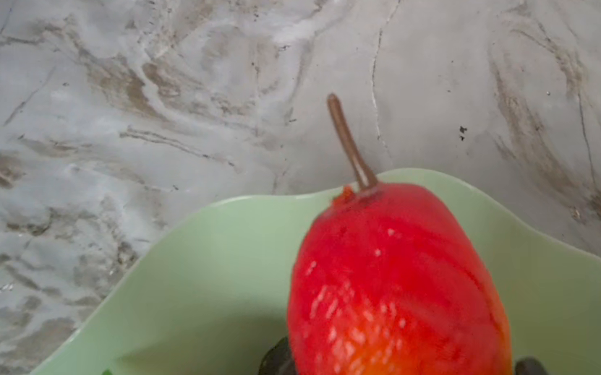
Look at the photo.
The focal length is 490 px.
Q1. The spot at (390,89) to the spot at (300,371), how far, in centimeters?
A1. Somewhere around 16.8 centimeters.

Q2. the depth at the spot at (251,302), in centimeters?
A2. It's roughly 18.6 centimeters from the lens.

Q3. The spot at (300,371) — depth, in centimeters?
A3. 9.3 centimeters or so.

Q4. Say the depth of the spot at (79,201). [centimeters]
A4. Depth: 24.2 centimeters.

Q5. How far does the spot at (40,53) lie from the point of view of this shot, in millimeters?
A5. Estimated at 262 millimeters.

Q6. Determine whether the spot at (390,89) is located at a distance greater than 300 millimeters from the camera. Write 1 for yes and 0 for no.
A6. 0

